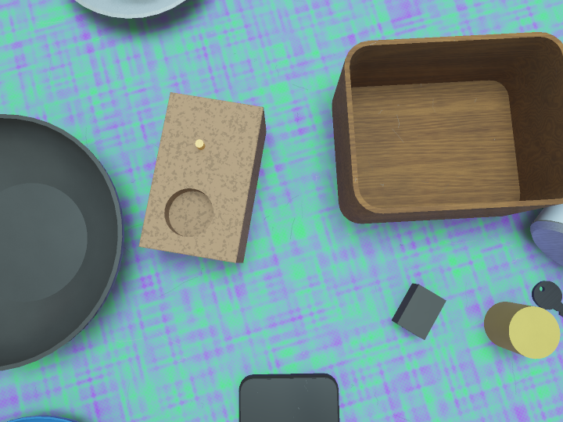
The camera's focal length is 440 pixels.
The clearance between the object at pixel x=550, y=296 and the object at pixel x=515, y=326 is 1.1 cm.
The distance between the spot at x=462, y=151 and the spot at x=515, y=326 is 13.5 cm.
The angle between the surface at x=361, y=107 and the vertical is 90 degrees.
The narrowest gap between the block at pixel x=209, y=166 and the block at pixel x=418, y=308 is 12.1 cm.
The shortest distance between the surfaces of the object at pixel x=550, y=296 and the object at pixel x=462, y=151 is 5.6 cm.
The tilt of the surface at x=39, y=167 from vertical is 58 degrees.
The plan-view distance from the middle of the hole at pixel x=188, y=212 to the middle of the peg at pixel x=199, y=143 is 4.5 cm.
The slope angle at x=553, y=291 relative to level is 0 degrees.
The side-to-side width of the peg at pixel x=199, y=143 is 0.5 cm.
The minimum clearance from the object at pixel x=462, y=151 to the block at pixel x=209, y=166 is 5.4 cm.
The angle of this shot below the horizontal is 83 degrees.
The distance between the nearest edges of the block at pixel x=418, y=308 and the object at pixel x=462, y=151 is 4.8 cm.
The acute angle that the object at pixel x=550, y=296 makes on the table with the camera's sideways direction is 49 degrees.
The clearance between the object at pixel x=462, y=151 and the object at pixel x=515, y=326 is 6.6 cm.
